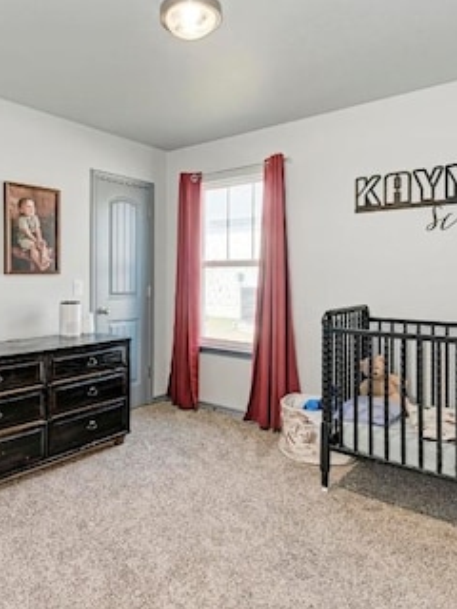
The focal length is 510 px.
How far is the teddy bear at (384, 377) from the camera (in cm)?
305.4
